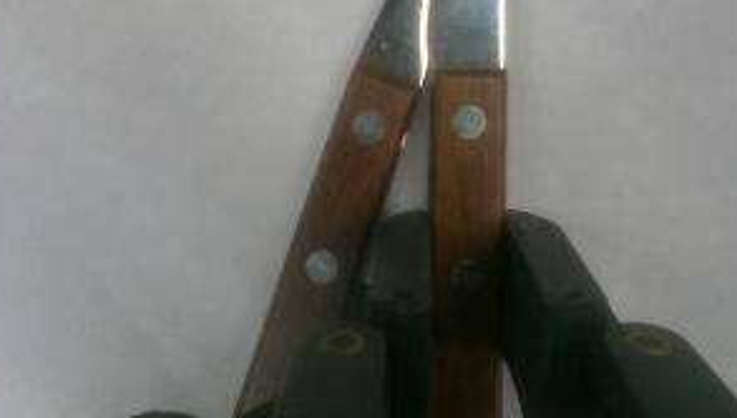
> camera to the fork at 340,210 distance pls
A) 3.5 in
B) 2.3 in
A) 3.5 in
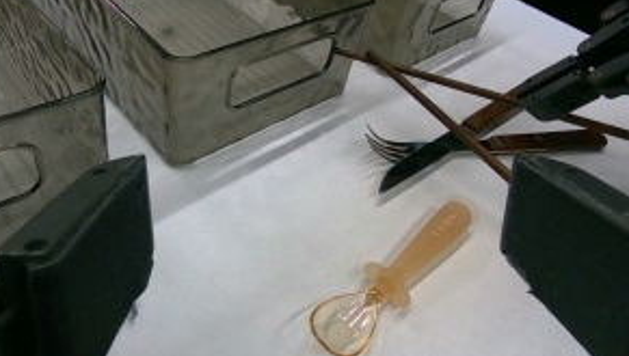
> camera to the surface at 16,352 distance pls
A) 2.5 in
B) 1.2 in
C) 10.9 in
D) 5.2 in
A) 2.5 in
